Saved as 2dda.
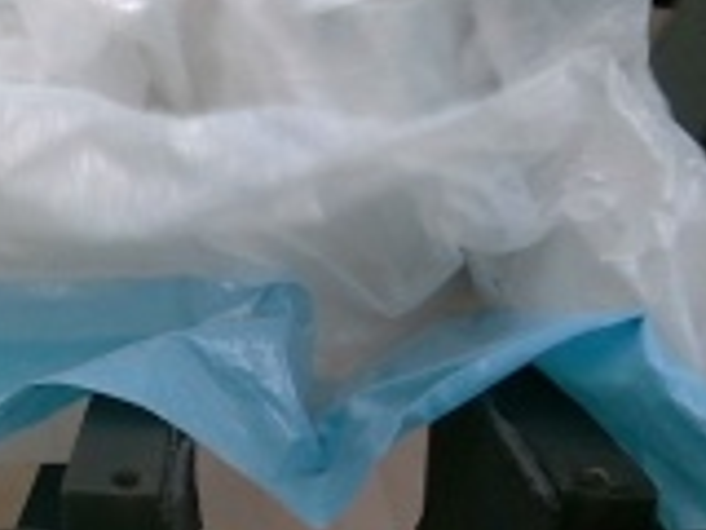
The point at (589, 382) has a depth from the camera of 9 cm.
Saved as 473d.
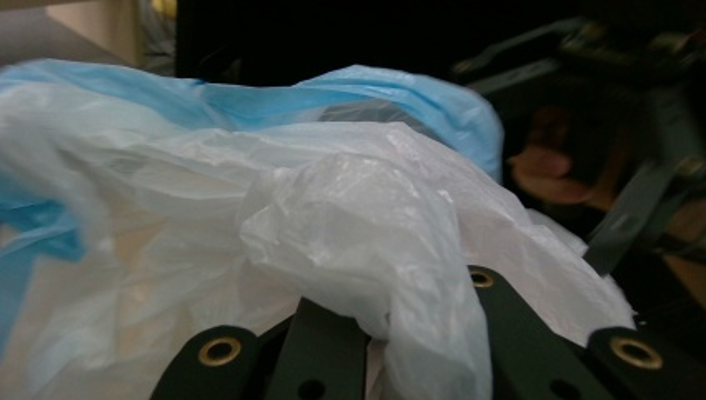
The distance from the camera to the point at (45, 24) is 173 cm.
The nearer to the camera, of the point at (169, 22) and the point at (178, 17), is the point at (178, 17).
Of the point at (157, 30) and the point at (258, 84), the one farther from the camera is the point at (157, 30).
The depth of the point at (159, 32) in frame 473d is 188 cm.
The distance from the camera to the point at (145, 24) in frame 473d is 182 cm.
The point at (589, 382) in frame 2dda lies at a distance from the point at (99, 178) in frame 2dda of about 5 cm.
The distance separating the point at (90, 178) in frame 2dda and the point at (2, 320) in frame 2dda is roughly 2 cm.
